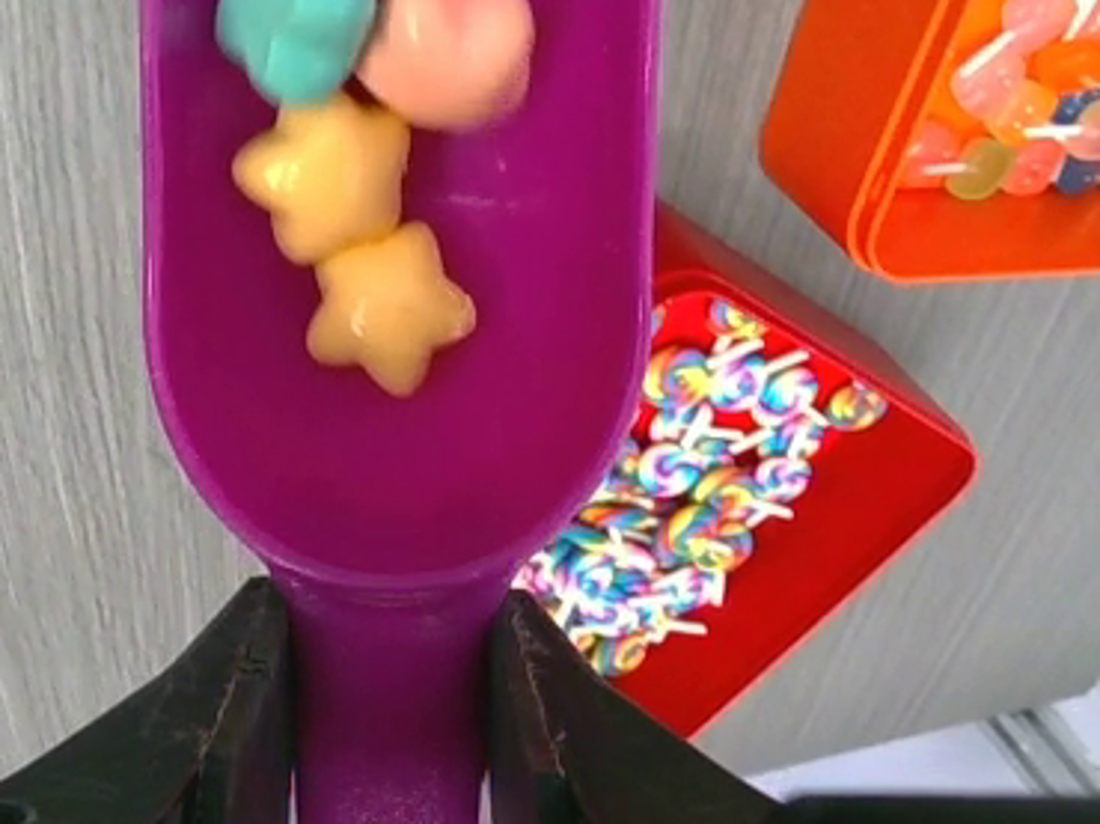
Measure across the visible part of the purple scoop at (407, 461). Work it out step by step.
Physical size ≈ 4.7 cm
Endpoints: (182, 461), (605, 461)
Apparent size = 605 - 182 = 423 px
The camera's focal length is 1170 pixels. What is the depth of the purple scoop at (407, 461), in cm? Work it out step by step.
Depth = focal length * physical size / apparent size = 1170 * 4.7 / 423 = 13.0 cm
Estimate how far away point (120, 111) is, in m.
0.29
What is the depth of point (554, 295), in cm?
13.4
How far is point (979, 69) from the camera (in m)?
0.36
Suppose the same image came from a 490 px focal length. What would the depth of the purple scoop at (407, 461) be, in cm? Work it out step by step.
Depth = focal length * physical size / apparent size = 490 * 4.7 / 423 = 5.4 cm
